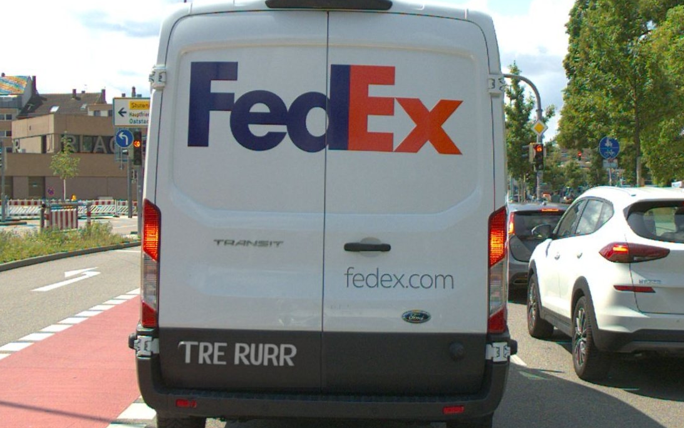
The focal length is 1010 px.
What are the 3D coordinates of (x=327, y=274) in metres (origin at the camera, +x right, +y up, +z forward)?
(-0.07, -0.29, 5.15)

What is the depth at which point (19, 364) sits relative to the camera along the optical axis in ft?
30.1

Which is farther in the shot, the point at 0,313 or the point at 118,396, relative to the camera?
the point at 0,313

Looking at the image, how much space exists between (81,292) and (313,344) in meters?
11.3

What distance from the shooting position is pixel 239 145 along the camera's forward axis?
5215 mm

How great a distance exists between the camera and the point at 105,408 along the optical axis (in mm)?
7334

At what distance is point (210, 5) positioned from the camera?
5290mm

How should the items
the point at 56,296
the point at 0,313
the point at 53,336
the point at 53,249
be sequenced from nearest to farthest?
the point at 53,336 < the point at 0,313 < the point at 56,296 < the point at 53,249

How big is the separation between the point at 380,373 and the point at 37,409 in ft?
10.6

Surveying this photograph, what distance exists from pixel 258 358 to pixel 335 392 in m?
0.42

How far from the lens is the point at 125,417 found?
709 centimetres

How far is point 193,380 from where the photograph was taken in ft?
17.1

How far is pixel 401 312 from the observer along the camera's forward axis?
5138mm

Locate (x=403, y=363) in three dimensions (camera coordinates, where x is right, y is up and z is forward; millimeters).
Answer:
(309, -712, 5083)

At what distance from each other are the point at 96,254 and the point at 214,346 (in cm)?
2044

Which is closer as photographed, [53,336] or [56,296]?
[53,336]

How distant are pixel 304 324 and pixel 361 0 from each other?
1.62 m

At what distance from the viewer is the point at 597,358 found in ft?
28.1

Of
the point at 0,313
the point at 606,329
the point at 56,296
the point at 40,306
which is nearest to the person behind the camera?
the point at 606,329

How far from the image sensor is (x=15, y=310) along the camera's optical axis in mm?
13211

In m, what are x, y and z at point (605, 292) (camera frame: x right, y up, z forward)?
(2.19, -0.63, 8.39)

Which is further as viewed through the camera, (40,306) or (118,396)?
(40,306)

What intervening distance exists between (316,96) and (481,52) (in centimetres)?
89
